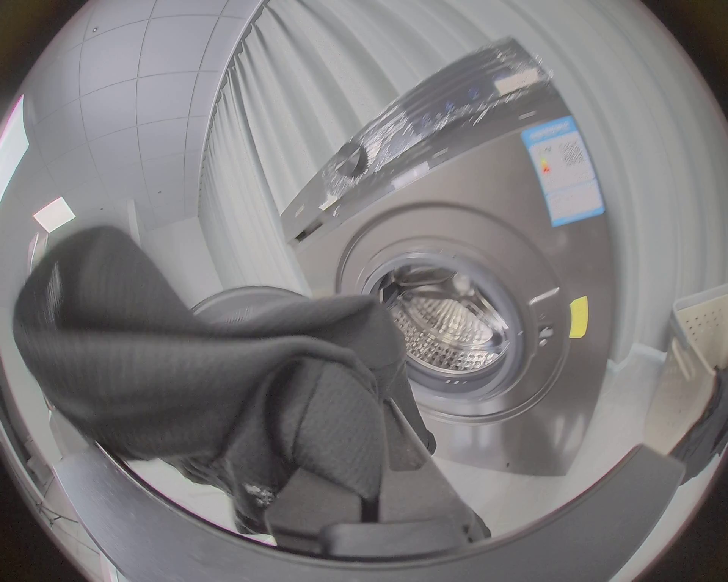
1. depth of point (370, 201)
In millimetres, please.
Estimated at 302 mm.
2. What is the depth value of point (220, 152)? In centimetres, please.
Close to 154.3 cm.
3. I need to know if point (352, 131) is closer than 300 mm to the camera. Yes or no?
No
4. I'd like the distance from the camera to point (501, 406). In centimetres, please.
It's about 29.0 cm away.
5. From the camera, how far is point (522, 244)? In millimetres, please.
Around 197 mm.
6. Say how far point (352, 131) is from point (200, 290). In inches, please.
Approximately 153.9 in.
